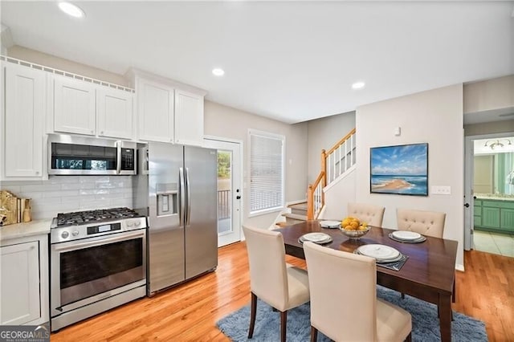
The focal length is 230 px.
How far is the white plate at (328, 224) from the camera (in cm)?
268.1
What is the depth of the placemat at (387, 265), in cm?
157.9
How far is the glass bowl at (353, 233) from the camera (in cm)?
205.8
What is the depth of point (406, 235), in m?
2.207
